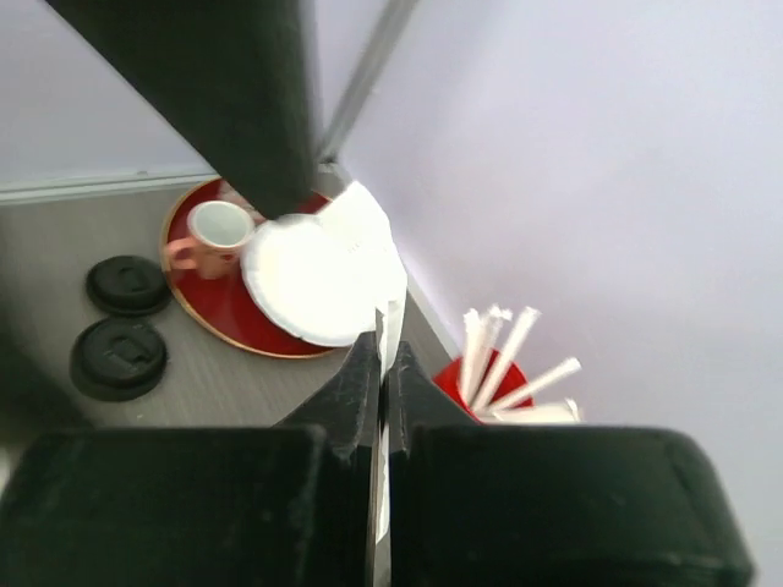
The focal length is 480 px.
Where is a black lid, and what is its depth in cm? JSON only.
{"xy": [118, 355], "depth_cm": 48.4}
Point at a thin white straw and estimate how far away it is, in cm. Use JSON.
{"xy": [569, 366], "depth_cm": 53.0}
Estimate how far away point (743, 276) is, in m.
0.465
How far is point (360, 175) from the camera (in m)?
0.850
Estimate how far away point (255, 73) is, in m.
0.080
